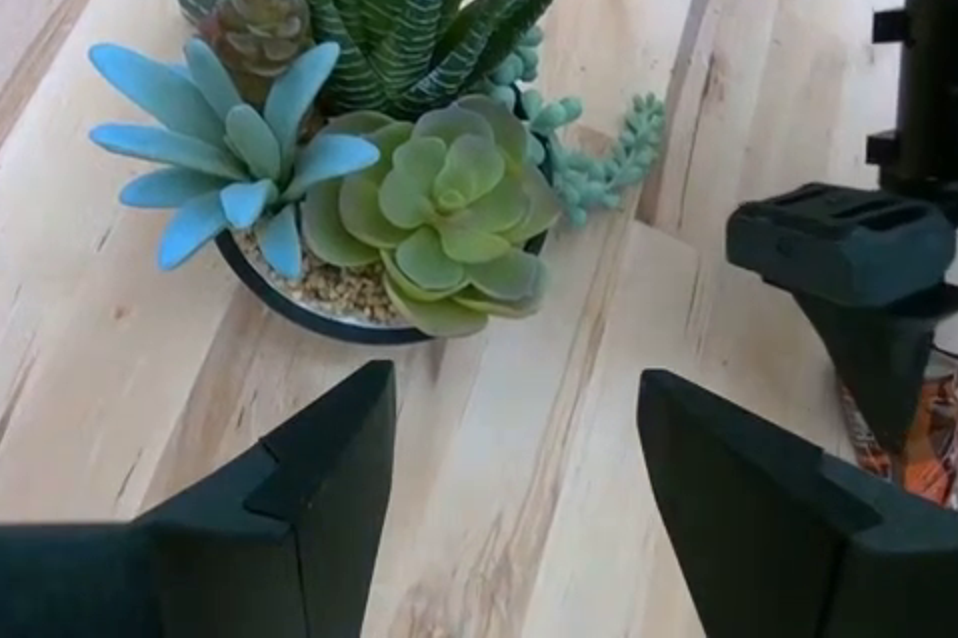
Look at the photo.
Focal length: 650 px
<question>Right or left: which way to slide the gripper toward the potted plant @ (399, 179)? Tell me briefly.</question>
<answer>Left, as far as I can tell.</answer>
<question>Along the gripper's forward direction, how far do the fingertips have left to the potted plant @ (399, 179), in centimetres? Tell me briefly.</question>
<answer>That'd be 5.9 cm.</answer>
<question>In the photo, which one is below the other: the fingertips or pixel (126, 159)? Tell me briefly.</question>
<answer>The fingertips appear below pixel (126, 159) in the photo.</answer>
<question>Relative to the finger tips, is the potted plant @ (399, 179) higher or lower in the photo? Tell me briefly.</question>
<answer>The potted plant @ (399, 179) is higher in the photo.</answer>
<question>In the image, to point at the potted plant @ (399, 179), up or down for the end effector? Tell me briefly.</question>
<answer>The answer is up.</answer>
